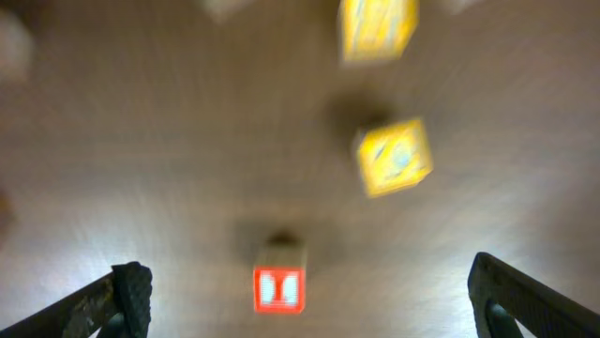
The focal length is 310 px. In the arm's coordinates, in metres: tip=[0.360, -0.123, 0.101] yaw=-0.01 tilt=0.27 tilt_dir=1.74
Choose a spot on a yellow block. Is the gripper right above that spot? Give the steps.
Yellow block: at (395, 156)
Going straight down, the gripper lands at: (307, 187)
Offset right in the picture ≈ 0.049 m
Offset up in the picture ≈ 0.026 m
Picture right, in the arm's axes = (cos(yaw), sin(yaw)) = (cos(-0.01), sin(-0.01)) = (1.000, -0.010)
Picture up, in the arm's axes = (-sin(yaw), cos(yaw)) = (0.010, 1.000)
Move = offset right × picture right + offset up × picture up = 0.049 × (1.000, -0.010) + 0.026 × (0.010, 1.000) = (0.049, 0.026) m
Target = tip + move = (0.360, -0.123) + (0.049, 0.026) = (0.409, -0.097) m
Length of the move = √(0.049² + 0.026²) = 0.055 m
Lined up (within 0.02 m)? 0.055 ≥ 0.02, so no
